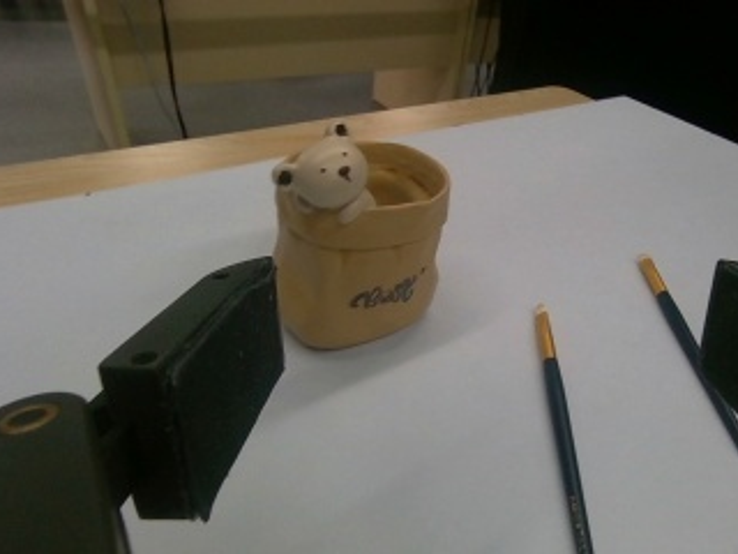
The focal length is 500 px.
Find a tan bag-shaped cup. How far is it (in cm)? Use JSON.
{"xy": [356, 268], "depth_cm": 21.2}
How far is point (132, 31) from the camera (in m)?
1.254
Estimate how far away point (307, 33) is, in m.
1.509
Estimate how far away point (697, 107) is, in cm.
114.7
